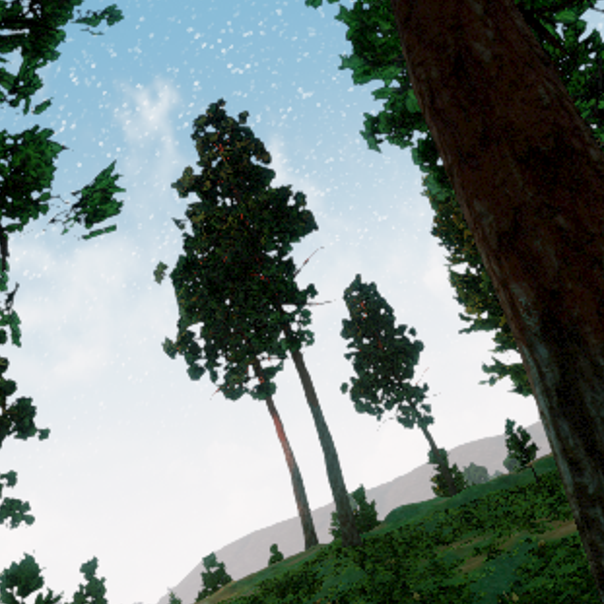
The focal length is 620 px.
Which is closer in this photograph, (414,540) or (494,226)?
(494,226)

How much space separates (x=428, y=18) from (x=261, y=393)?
1813 inches

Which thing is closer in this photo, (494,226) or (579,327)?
(579,327)

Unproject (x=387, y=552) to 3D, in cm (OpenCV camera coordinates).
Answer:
(429, 1166, 3146)

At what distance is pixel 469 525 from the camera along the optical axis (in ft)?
109

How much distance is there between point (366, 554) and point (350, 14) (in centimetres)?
2980

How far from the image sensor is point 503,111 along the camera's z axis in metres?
1.81

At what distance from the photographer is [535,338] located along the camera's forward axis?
1.71m

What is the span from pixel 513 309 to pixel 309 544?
151 ft

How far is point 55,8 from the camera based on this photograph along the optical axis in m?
10.8

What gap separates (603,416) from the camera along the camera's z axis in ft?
5.04

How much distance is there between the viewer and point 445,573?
2486 centimetres

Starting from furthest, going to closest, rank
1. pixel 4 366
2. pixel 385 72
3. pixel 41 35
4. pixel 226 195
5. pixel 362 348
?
pixel 362 348
pixel 226 195
pixel 4 366
pixel 41 35
pixel 385 72

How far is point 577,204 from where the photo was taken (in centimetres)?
167

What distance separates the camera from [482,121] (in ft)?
6.10

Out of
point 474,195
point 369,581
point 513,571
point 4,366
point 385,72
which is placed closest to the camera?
point 474,195

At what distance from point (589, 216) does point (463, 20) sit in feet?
2.71

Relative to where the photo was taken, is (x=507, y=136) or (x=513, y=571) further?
(x=513, y=571)

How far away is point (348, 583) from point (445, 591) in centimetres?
554

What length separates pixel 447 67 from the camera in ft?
6.49

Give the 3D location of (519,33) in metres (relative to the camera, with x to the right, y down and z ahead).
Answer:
(0.74, -0.91, 1.95)

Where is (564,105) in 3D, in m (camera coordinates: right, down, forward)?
(0.84, -0.63, 1.85)

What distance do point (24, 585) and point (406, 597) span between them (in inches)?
518
